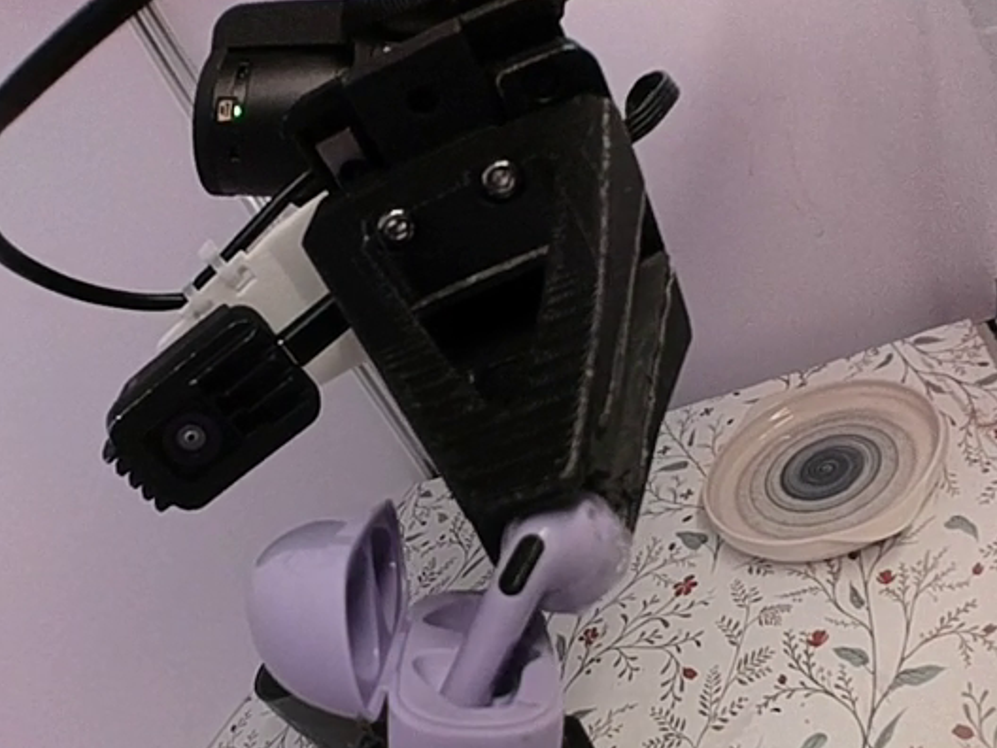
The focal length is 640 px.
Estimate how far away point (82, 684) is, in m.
0.485
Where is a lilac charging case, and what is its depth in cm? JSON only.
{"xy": [338, 637], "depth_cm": 6.9}
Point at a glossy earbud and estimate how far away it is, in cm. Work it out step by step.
Location: (561, 556)
Edge pixels: (457, 654), (610, 511)
Span in pixels = √((610 - 457)² + (654 - 511)²) = 209 px
Real span ≈ 2.6 cm
Depth = focal length · real span / span in pixels = 640 · 2.6 / 209 = 8.0 cm
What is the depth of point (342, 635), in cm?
6.9
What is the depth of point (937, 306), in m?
0.515
